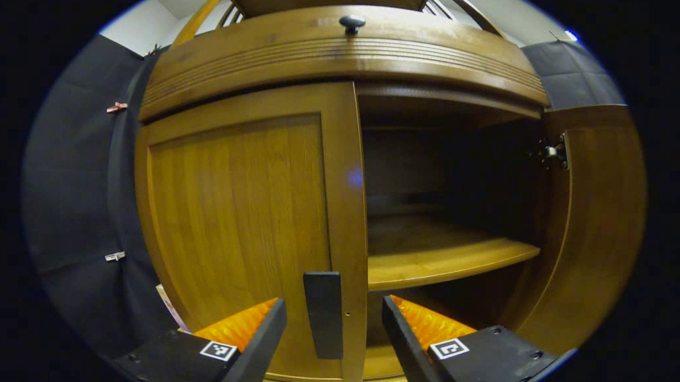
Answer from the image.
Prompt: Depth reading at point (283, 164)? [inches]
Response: 7.0 inches

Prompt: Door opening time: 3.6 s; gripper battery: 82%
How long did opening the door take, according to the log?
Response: 3.6 s

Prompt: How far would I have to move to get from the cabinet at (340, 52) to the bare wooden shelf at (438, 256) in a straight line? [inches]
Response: 11.9 inches

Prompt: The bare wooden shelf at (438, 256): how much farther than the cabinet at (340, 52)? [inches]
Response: 3.8 inches

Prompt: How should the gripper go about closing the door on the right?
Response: Push the door gently from its outer face so it swings on its hinge, keeping the fingers clear of the gap as it shuts.

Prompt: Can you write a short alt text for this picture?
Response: A fisheye view of a wooden cabinet with its right door open and two gripper fingers reaching in from below.

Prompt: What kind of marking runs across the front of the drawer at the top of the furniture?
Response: Several parallel horizontal grooves run across the drawer front.

